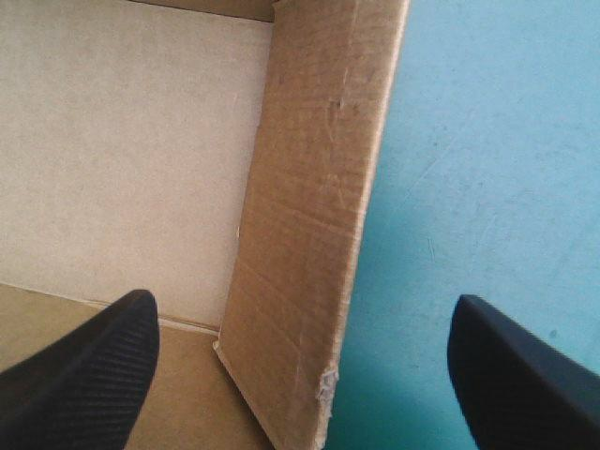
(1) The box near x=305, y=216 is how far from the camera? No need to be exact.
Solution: It's roughly 7 in from the lens.
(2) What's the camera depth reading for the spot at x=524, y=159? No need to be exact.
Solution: Around 9 in.
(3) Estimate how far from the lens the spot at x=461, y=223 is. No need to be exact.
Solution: The camera is 10 in from the spot at x=461, y=223.
